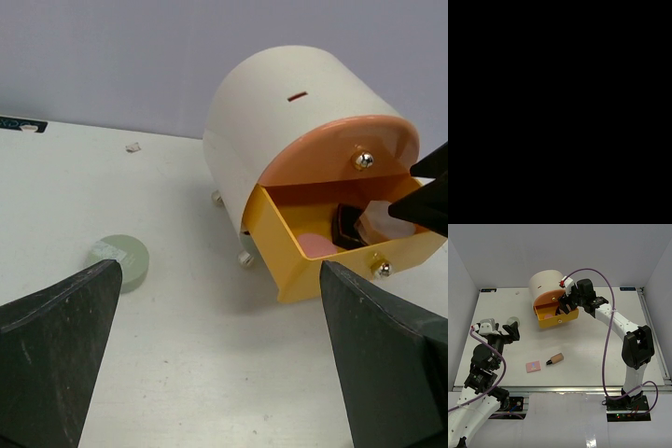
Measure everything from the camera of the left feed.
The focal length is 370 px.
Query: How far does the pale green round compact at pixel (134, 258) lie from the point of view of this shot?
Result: about 0.469m
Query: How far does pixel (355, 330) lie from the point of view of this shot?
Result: about 0.106m
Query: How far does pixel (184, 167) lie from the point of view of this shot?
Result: about 0.647m
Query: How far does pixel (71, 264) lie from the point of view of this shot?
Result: about 0.478m
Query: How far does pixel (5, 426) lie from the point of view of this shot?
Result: about 0.079m
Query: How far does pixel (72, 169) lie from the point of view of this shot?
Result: about 0.594m
